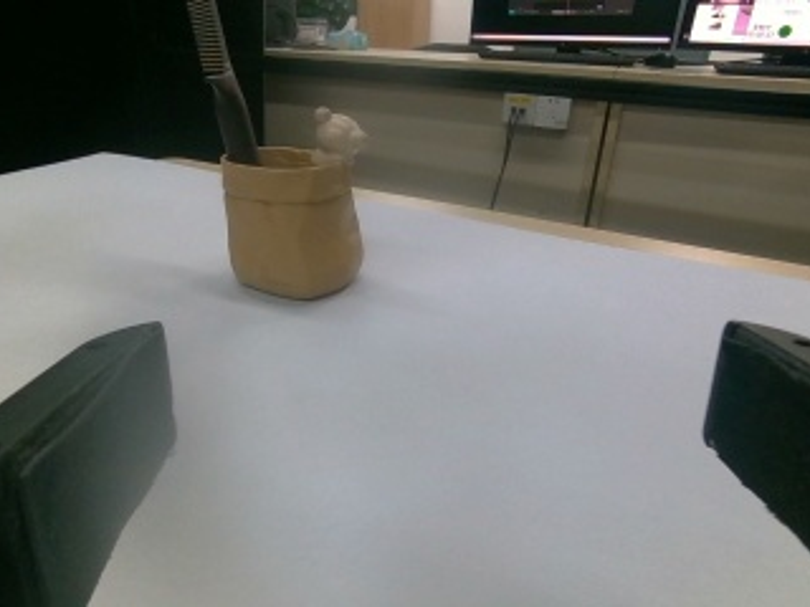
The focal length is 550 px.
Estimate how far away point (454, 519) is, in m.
0.186
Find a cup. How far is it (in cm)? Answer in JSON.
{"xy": [289, 208], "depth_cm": 30.5}
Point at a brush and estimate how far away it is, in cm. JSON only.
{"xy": [231, 110], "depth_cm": 30.9}
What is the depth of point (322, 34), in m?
2.167
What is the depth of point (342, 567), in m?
0.169
